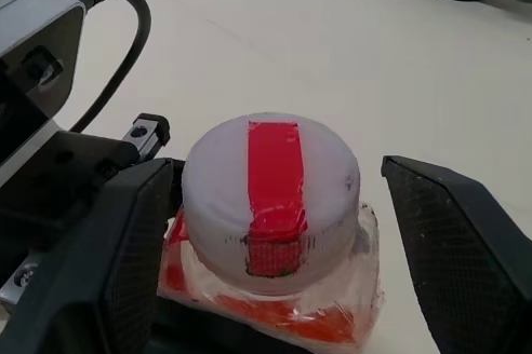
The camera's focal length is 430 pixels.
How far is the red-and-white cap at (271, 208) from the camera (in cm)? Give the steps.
Real size ~ 4.1 cm
Edges: (271, 113), (271, 294)
Size in pixels = 294 - 113 = 181 px
Distance = focal length * real size / size in pixels = 430 * 4.1 / 181 = 9.7 cm
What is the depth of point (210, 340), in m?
0.10
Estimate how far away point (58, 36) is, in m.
0.11
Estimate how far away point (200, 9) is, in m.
0.56
